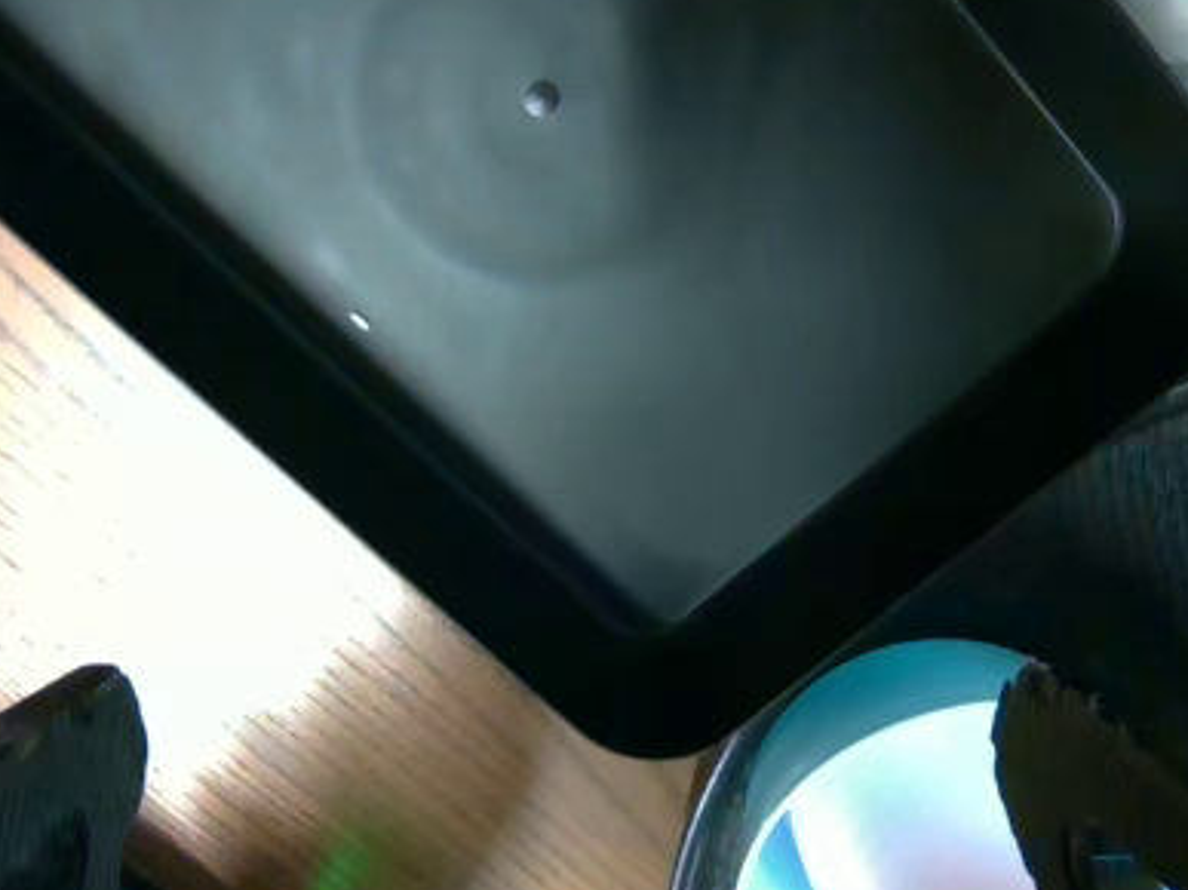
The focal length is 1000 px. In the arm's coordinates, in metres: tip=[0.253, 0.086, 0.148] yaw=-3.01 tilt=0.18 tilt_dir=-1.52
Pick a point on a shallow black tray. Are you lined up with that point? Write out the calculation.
Shallow black tray: at (1017, 247)
Going straight down, the gripper lands at: (560, 324)
Offset right in the image ≈ 0.112 m
Offset up in the image ≈ 0.022 m
Image right, in the arm's axes = (cos(yaw), sin(yaw)) = (cos(-3.01), sin(-3.01)) = (-0.991, -0.131)
Image up, in the arm's axes = (-sin(yaw), cos(yaw)) = (0.131, -0.991)
Move = offset right · image right + offset up · image up = 0.112 · (-0.991, -0.131) + 0.022 · (0.131, -0.991) = (-0.108, -0.036) m
New position = tip + move = (0.253, 0.086) + (-0.108, -0.036) = (0.145, 0.050) m
Length of the move = √((-0.108)² + (-0.036)²) = 0.114 m
Lined up (within 0.02 m)? 0.114 ≥ 0.02, so no
